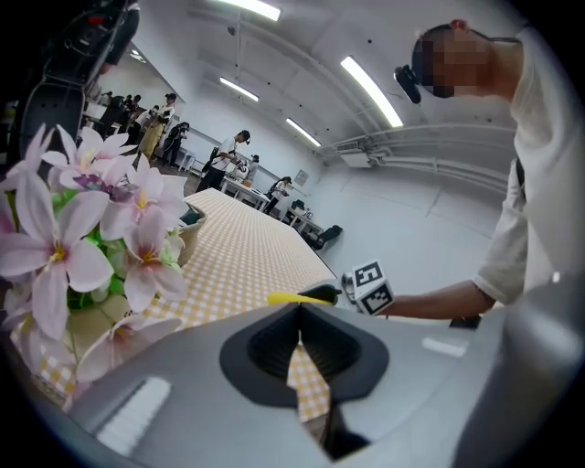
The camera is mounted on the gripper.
**Question:** Quick one: pixel (x=354, y=257) nearer the lens than pixel (x=318, y=209)? (Y/N)
**Answer:** Y.

**Question:** How far does the camera sit from pixel (x=266, y=109)? Answer in a sentence.
**Answer:** The camera is 3.51 meters from pixel (x=266, y=109).

**Question:** Tell me the distance from the camera to pixel (x=287, y=201). Tell me briefly.
**Answer:** Approximately 5.09 meters.

**Question:** Depth estimate for pixel (x=324, y=183), please. Answer in a sentence.
**Answer:** That's 4.76 meters.

**Question:** Measure the straight-line distance from pixel (x=287, y=201) to pixel (x=266, y=109). Answer in a sentence.
**Answer:** I'd say 3.30 meters.

**Question:** Work out how far pixel (x=310, y=132) is from the camera's viewpoint. Tell me briefly.
**Answer:** Roughly 3.79 meters from the viewpoint.

**Question:** Give the depth of pixel (x=387, y=218) relative to the camera. Answer in a sentence.
**Answer:** The depth is 2.43 meters.

